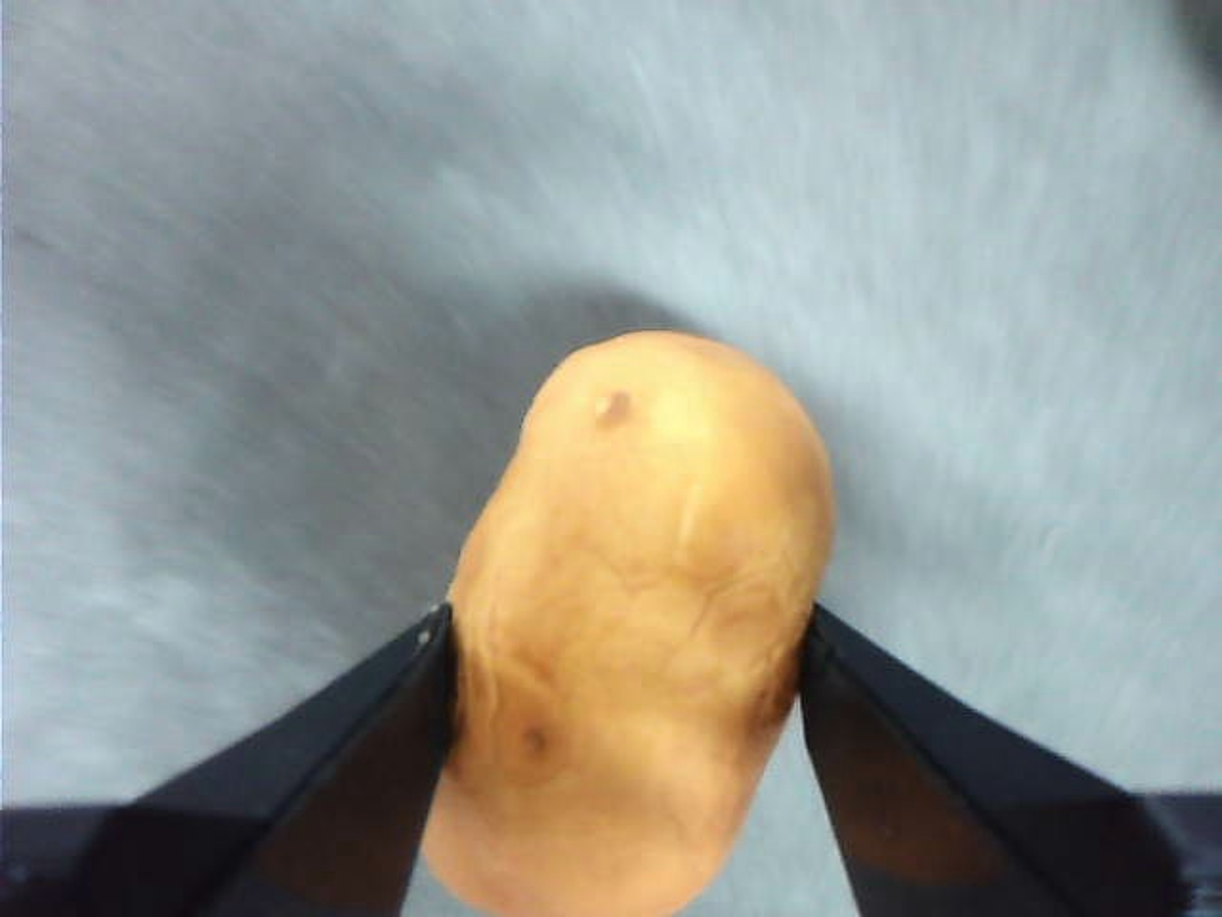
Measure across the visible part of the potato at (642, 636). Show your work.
Physical size ~ 5.1 cm
Opposite edges: (448, 590), (797, 674)
Apparent size = sqrt((797 - 448)**2 + (674 - 590)**2) = 359 px
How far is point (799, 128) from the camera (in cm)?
17.7
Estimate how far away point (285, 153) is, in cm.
19.6
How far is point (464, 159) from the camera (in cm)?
18.9
